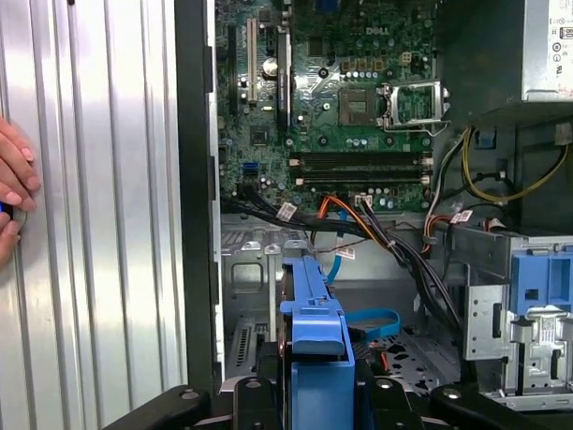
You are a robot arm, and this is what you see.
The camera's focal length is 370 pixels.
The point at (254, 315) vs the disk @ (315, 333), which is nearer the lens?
disk @ (315, 333)
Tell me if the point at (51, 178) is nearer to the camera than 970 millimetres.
Yes.
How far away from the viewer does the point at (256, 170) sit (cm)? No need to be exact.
41
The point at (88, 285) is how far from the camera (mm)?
439
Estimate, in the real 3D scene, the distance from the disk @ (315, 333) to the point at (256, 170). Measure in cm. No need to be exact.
30
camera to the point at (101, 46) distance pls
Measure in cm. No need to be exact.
42
